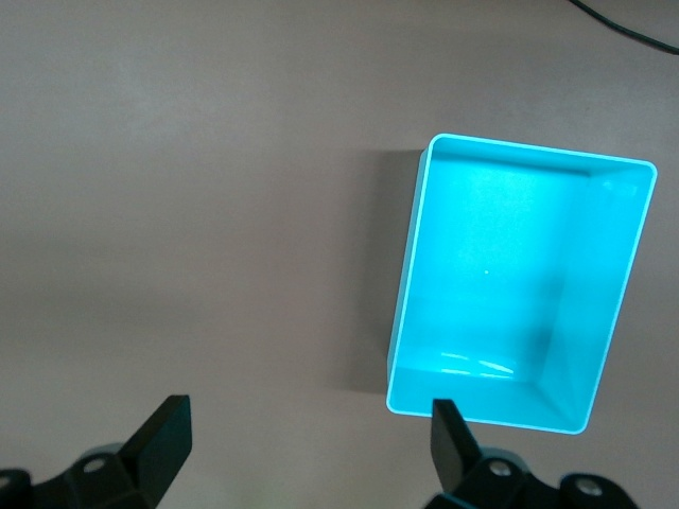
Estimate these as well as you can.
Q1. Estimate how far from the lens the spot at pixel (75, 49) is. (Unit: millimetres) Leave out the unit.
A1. 497

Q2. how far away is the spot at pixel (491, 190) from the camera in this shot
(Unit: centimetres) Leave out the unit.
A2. 52.3

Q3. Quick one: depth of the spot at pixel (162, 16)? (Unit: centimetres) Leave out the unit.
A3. 48.8

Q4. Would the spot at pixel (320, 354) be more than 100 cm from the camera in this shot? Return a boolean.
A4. false

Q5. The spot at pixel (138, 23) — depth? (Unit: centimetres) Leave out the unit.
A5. 49.0

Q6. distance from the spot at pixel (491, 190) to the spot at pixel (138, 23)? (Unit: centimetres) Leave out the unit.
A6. 48.0

